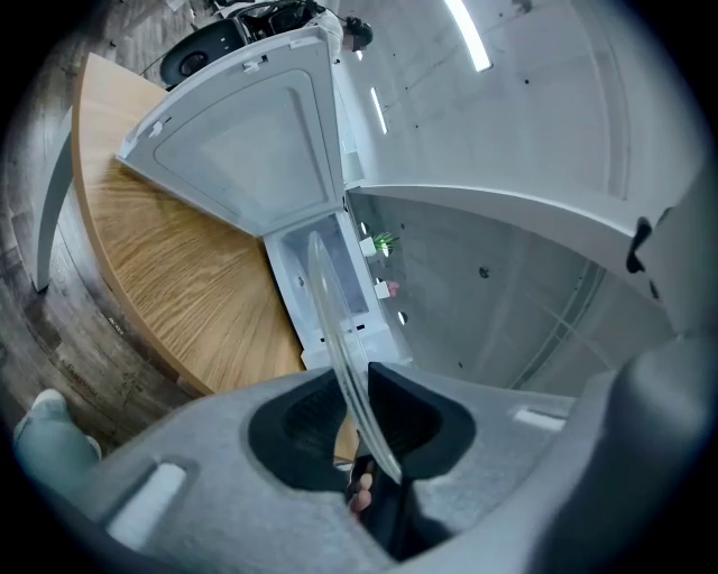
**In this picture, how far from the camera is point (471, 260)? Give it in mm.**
About 2921 mm.

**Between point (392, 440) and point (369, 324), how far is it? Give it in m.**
About 0.361 m.

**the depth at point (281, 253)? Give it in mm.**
About 430 mm.

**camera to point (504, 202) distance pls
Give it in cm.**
About 91.3 cm.

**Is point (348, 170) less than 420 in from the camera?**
Yep.

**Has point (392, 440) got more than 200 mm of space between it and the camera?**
Nope.

